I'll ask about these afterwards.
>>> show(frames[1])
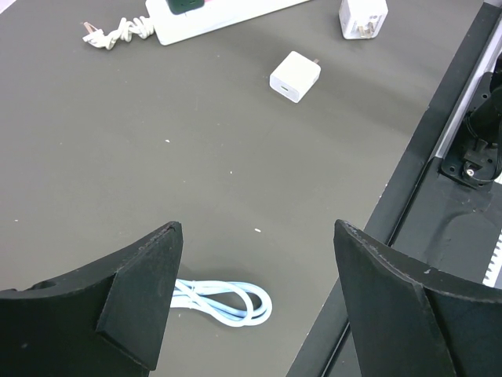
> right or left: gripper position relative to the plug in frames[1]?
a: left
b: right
a
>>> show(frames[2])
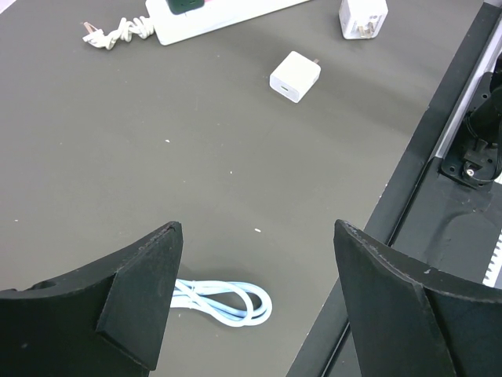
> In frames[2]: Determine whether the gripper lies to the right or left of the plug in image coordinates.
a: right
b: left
b
